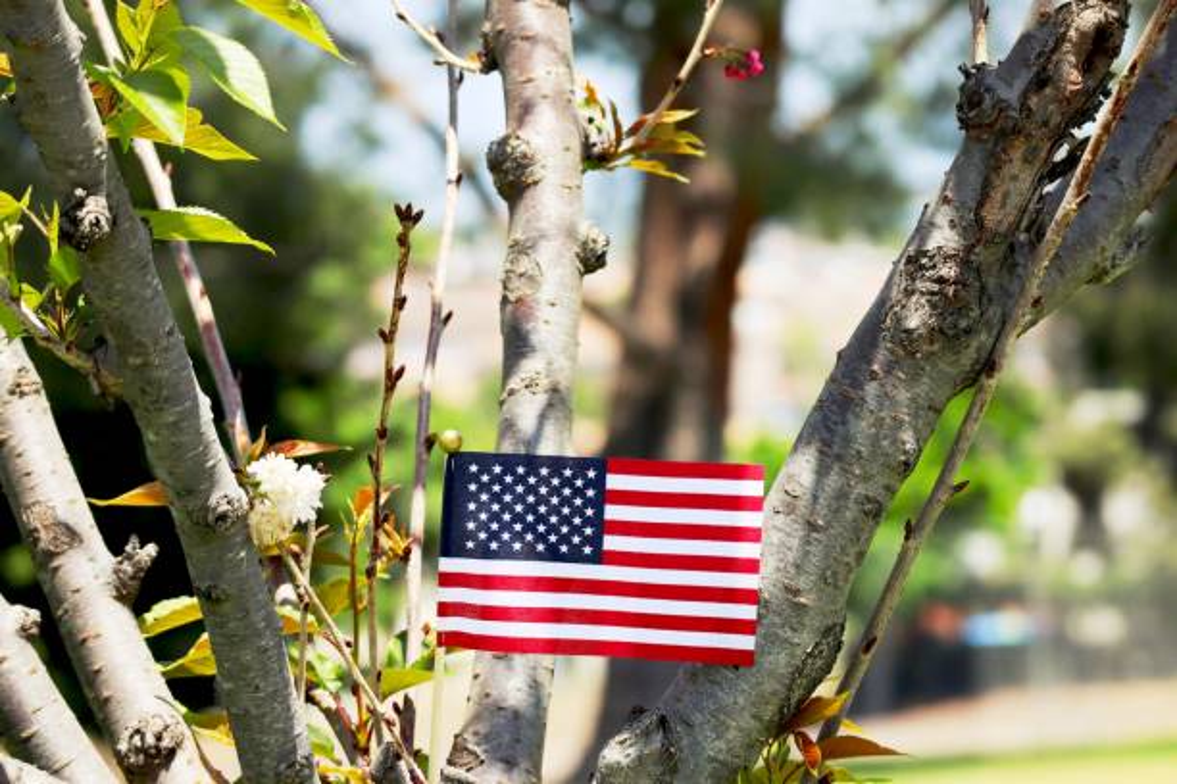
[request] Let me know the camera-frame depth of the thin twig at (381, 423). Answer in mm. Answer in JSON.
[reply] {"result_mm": 1110}
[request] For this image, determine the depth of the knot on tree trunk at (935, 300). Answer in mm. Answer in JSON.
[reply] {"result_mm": 1148}
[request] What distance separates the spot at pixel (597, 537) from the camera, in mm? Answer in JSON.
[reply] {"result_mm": 1193}
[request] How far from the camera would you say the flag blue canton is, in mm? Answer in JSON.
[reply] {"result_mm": 1186}
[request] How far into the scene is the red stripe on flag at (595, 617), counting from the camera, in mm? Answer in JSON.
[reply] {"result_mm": 1192}
